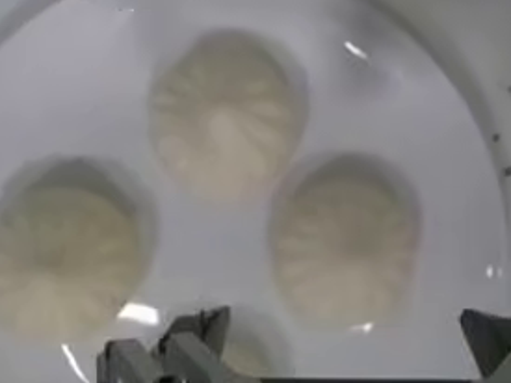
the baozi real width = 8.2cm
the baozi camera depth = 34.4cm
